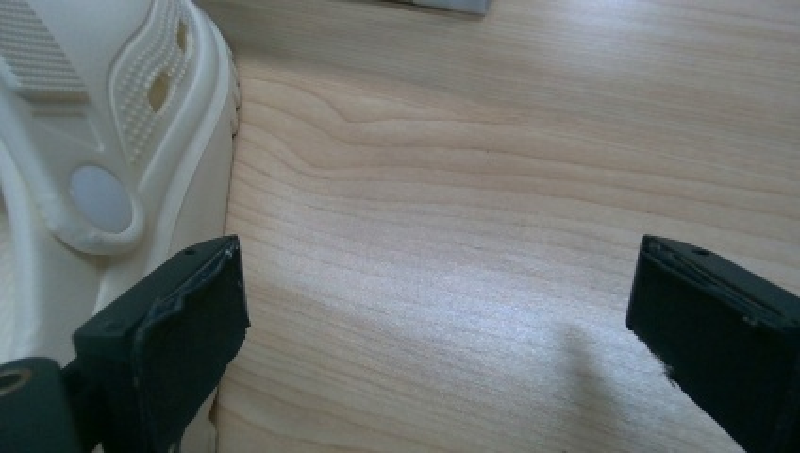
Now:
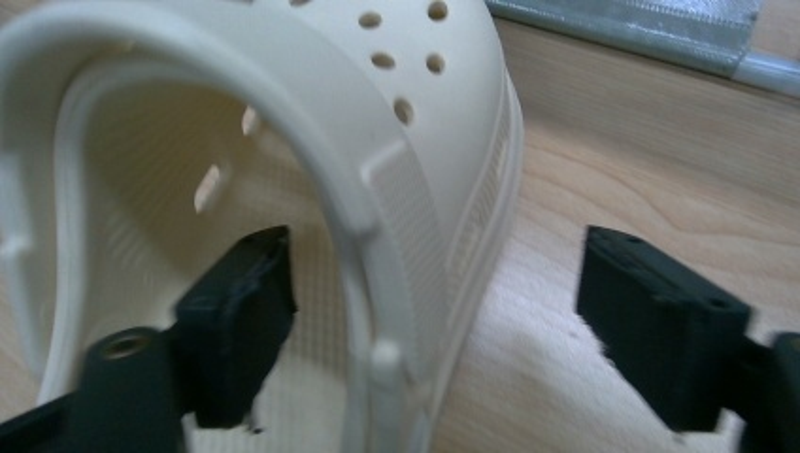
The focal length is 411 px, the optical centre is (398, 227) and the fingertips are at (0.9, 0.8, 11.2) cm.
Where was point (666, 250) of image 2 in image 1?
[336, 138]
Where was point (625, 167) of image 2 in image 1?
[317, 81]
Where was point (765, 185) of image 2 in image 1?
[425, 79]
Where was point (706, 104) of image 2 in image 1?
[394, 26]
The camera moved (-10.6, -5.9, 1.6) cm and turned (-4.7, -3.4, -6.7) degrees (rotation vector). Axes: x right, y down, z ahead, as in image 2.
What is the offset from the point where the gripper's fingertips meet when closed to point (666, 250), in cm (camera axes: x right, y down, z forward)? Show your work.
In image 1: (336, 138)
Lens distortion: small
Corrected for the turn = (336, 138) rotated by (4.7, 3.4, 6.7) degrees = (373, 97)
Disparity in x = 373 - 666 = -293 px
Pixels from centre = 373 - 398 = -25 px
Depth = (focal length · move right - pixels from centre · move ahead) / disparity = (411 · (-10.6) - (-25) · 1.6) / (-293) = (-4356.6 - (-40)) / (-293) = -4316.6 / (-293) = 14.7 cm
Right of the camera = (x - centre x) · depth / focal length = (666 - 398) · 14.7 / 411 = 9.6 cm
Down from the camera = (y - centre y) · depth / focal length = (250 - 227) · 14.7 / 411 = 0.8 cm
From the fingertips = (right, down, depth) - fingertips = (9.6, 0.8, 14.7) - (0.9, 0.8, 11.2) = (8.7, 0.0, 3.5) cm
Between the fingers? no
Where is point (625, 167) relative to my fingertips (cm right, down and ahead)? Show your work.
In image 1: (317, 81)
Lens distortion: small
Corrected for the turn = (317, 81) rotated by (4.7, 3.4, 6.7) degrees = (360, 36)
Disparity in x = 360 - 625 = -265 px
Pixels from centre = 360 - 398 = -38 px
Depth = (focal length · move right - pixels from centre · move ahead) / disparity = (411 · (-10.6) - (-38) · 1.6) / (-265) = (-4356.6 - (-60.8)) / (-265) = -4295.8 / (-265) = 16.2 cm
Right of the camera = (x - centre x) · depth / focal length = (625 - 398) · 16.2 / 411 = 8.9 cm
Down from the camera = (y - centre y) · depth / focal length = (167 - 227) · 16.2 / 411 = -2.4 cm
From the fingertips = (right, down, depth) - fingertips = (8.9, -2.4, 16.2) - (0.9, 0.8, 11.2) = (8.0, -3.2, 5.0) cm
Between the fingers? no
